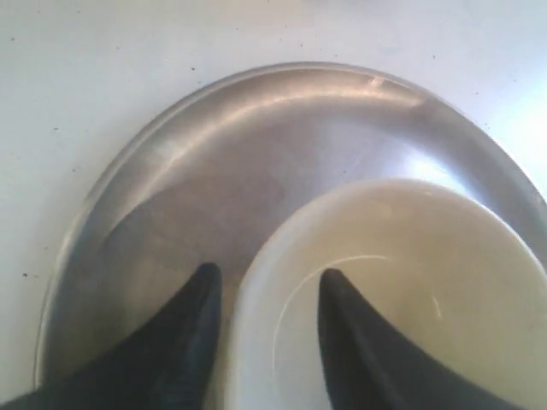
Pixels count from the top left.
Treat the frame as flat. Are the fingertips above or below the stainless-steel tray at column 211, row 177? below
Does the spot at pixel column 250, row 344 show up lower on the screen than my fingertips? yes
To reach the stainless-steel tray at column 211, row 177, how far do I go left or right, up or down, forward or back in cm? left by 2.7 cm, then up by 0.9 cm, then forward by 8.2 cm
